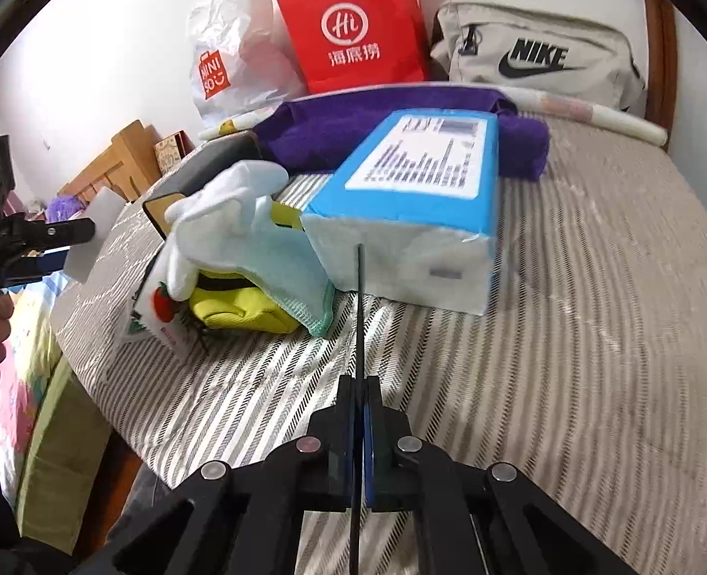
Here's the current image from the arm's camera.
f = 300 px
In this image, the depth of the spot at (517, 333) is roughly 137 millimetres.
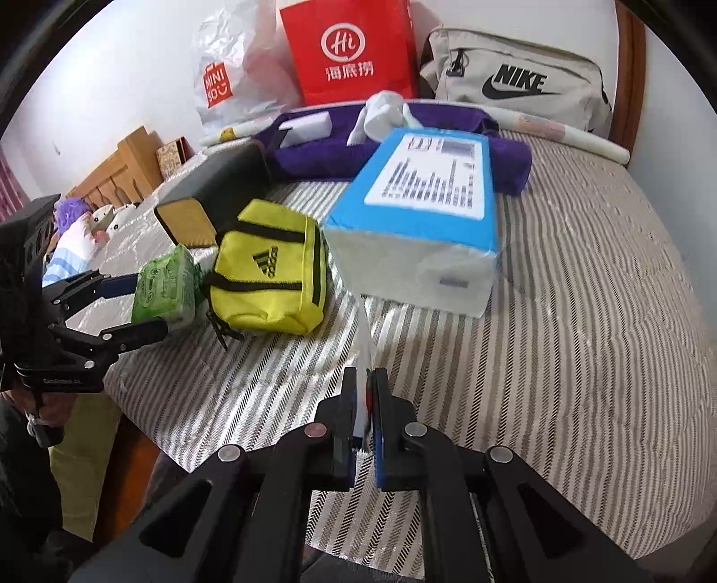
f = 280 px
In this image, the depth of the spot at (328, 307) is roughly 181 millimetres.
